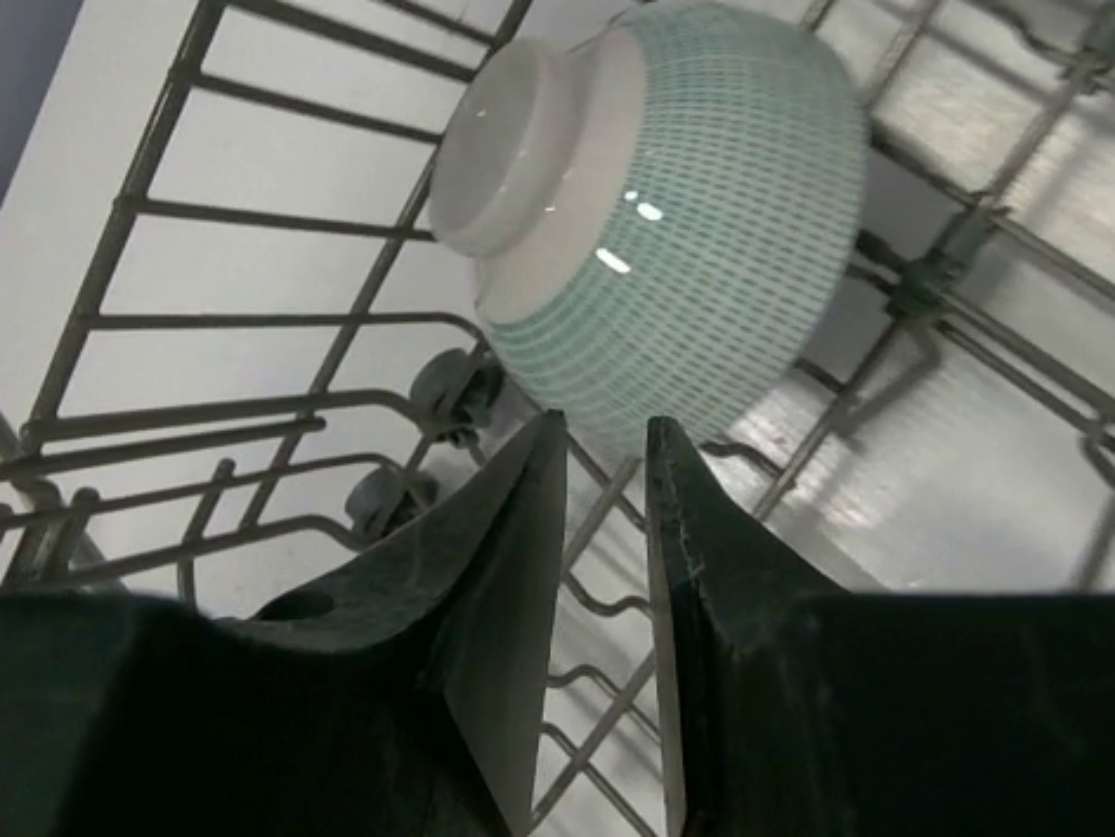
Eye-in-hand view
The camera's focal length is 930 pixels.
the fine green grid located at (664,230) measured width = 0.087 metres
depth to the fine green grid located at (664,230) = 0.178 metres
